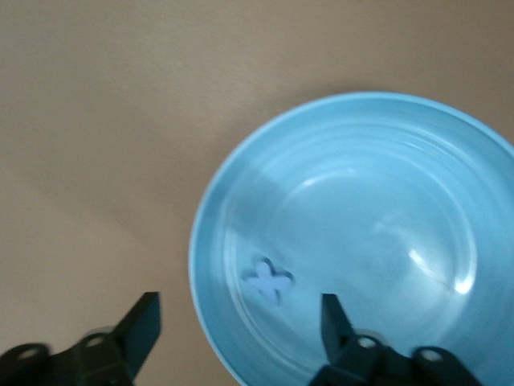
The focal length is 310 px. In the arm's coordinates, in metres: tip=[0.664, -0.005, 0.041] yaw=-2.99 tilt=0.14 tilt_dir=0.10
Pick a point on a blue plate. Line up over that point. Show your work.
Blue plate: pixel (372, 199)
Spot straight below the gripper: (252, 287)
Gap right in the picture: about 0.074 m
Gap up in the picture: about 0.056 m
Picture right, in the arm's axes = (cos(yaw), sin(yaw)) = (cos(-2.99), sin(-2.99)) = (-0.989, -0.151)
Picture up, in the arm's axes = (-sin(yaw), cos(yaw)) = (0.151, -0.989)
Move = gap right * picture right + gap up * picture up = 0.074 * (-0.989, -0.151) + 0.056 * (0.151, -0.989) = (-0.065, -0.067) m
New position = tip + move = (0.664, -0.005) + (-0.065, -0.067) = (0.599, -0.072) m
Distance to move = sqrt((-0.065)^2 + (-0.067)^2) = 0.093 m
Already lined up (within 0.02 m)? 0.093 >= 0.02, so no
